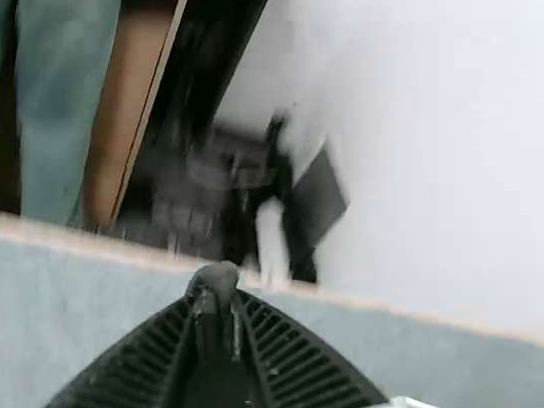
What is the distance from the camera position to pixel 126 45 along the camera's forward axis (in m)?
1.237

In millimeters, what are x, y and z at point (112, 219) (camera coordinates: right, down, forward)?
(-615, 60, 1752)

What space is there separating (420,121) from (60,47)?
888mm

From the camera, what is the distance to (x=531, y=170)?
871 millimetres

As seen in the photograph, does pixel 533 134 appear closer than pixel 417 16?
Yes

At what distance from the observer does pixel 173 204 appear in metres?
1.921

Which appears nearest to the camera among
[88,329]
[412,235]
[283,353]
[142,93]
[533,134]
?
[283,353]

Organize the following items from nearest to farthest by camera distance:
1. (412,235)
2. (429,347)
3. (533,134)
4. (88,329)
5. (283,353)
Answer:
(283,353)
(88,329)
(429,347)
(533,134)
(412,235)

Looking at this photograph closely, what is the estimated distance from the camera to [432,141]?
1.123 meters

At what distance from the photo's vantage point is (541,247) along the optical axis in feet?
2.706

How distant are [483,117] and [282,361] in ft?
3.383

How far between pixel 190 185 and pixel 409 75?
110.8 cm

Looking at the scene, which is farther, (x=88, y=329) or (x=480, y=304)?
(x=480, y=304)

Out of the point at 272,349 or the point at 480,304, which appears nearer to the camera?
the point at 272,349

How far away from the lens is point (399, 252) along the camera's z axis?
3.830 ft

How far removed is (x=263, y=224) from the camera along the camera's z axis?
72.52 inches

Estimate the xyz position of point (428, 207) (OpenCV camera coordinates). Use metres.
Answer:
(0.366, 0.008, 1.099)

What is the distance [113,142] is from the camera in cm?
148.6

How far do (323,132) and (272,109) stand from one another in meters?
0.466

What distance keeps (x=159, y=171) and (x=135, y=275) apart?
1615 millimetres

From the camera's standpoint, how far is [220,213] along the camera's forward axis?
1.998 m

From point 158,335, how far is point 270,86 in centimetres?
190.6

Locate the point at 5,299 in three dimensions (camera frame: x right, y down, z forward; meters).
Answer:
(-0.230, 0.082, 0.390)
